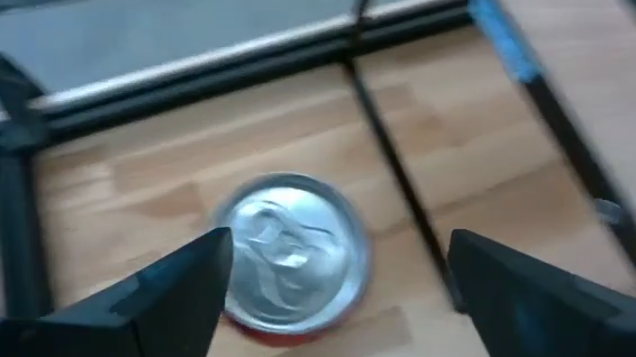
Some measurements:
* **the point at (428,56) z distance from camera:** 298 mm
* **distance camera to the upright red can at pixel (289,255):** 119 mm
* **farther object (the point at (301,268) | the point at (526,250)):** the point at (526,250)
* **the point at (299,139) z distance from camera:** 268 mm
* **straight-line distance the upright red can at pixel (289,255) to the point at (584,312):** 79 mm
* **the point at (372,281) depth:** 240 mm
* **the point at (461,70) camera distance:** 296 mm
